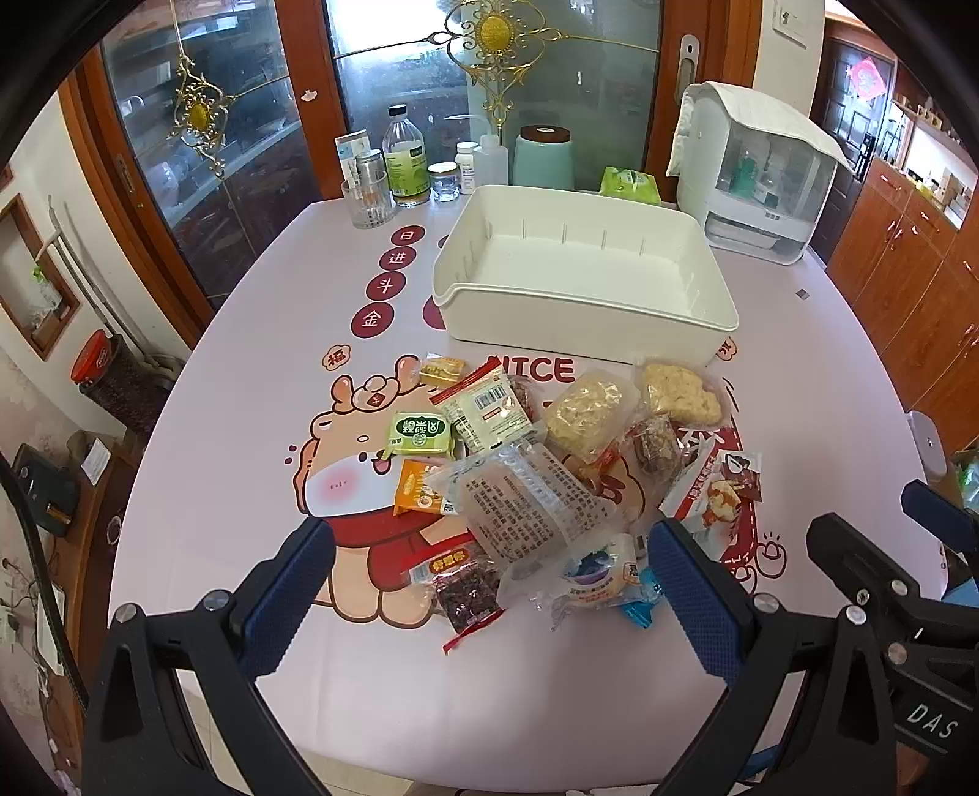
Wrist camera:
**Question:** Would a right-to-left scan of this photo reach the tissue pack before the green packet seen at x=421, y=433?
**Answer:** yes

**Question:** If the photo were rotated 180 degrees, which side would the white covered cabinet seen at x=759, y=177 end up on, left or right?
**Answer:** left

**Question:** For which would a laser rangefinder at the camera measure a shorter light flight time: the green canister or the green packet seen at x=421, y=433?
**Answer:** the green packet

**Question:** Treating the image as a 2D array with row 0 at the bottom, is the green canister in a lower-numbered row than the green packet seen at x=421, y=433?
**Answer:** no

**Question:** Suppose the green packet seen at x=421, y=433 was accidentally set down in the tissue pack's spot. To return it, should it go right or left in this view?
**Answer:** left

